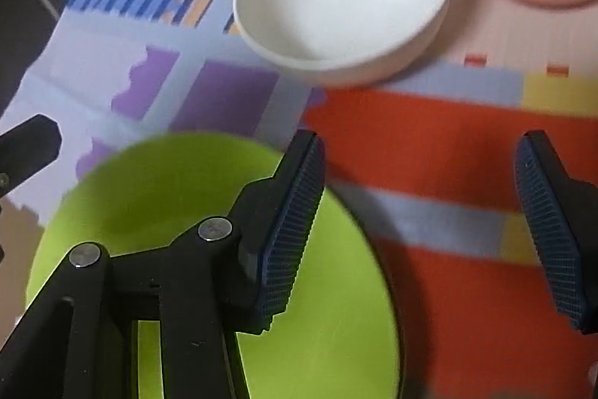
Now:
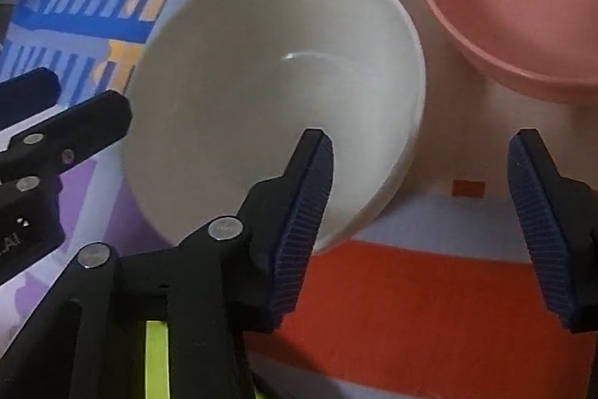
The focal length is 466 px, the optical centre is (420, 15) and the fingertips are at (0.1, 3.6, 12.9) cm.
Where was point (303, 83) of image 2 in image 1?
out of view
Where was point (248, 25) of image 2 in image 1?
out of view
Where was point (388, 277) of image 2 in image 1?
[413, 115]
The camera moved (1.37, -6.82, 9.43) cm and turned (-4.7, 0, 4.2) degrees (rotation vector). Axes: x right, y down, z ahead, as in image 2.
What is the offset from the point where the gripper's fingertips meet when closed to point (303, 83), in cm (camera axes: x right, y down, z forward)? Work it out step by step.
Match in image 1: out of view, so can't triangulate
Depth by eye ~ 20.5 cm
Right of the camera ~ -5.3 cm
Down from the camera ~ 3.1 cm
Offset = (right, down, depth) - fingertips = (-5.3, 3.1, 20.5) - (0.1, 3.6, 12.9) = (-5.4, -0.5, 7.6) cm
Between the fingers? no
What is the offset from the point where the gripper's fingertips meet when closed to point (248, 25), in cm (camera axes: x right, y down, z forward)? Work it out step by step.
Match in image 1: out of view, so can't triangulate
Depth by eye ~ 20.0 cm
Right of the camera ~ -7.8 cm
Down from the camera ~ 0.4 cm
Offset = (right, down, depth) - fingertips = (-7.8, 0.4, 20.0) - (0.1, 3.6, 12.9) = (-7.9, -3.2, 7.1) cm
Between the fingers? no
